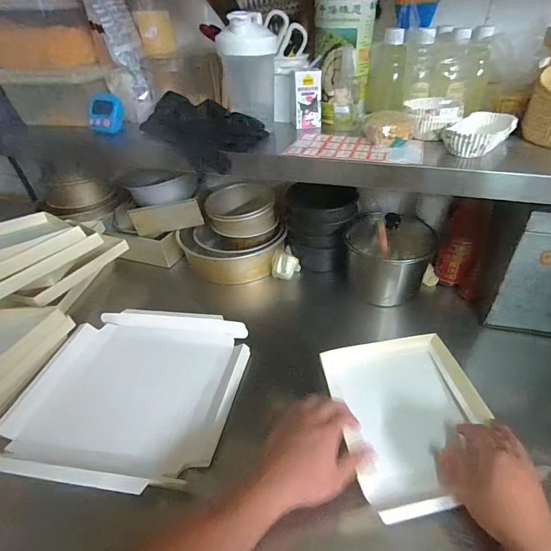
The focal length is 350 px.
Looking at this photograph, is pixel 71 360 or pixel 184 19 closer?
pixel 71 360

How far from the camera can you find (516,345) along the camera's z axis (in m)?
0.665

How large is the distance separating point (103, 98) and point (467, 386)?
75.6 centimetres

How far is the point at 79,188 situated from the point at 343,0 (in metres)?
0.744

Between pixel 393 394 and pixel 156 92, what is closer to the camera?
pixel 393 394

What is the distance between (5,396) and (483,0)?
1001 mm

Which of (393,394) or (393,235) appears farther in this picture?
(393,235)

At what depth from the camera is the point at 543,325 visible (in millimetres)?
610

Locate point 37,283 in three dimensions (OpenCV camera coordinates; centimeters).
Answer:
(-43.1, 2.0, 69.7)

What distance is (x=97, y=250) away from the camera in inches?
30.49

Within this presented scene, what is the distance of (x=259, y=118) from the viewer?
655 millimetres

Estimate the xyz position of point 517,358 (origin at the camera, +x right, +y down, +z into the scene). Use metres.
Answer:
(0.493, 0.170, 0.657)

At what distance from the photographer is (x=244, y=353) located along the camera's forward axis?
63.4cm

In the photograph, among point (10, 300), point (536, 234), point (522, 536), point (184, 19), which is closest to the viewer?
point (522, 536)

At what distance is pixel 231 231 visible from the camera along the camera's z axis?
871mm

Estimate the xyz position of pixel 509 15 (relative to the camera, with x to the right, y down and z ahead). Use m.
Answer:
(0.393, -0.430, 0.583)

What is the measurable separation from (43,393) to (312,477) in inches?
18.76

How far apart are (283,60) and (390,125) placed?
0.226 metres

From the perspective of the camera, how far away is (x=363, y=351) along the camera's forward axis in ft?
2.035

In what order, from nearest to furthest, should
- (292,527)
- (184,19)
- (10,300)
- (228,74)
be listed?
(292,527) < (228,74) < (10,300) < (184,19)

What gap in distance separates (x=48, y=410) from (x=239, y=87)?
615 mm

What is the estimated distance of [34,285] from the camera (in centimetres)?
69.6

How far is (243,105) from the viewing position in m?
0.636
